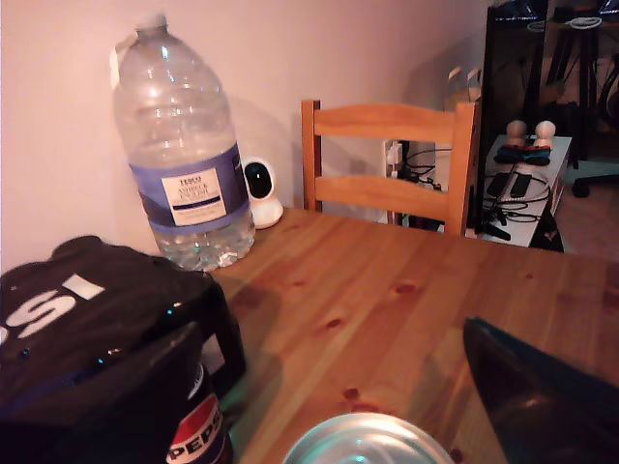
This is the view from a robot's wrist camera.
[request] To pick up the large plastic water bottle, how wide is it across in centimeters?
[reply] 14.4 centimetres
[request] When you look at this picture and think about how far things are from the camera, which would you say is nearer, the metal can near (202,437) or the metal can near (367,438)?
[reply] the metal can near (367,438)
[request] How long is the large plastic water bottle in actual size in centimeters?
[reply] 33.8 centimetres
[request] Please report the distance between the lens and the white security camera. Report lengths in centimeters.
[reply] 73.2 centimetres
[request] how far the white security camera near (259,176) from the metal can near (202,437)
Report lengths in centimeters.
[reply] 47.1 centimetres
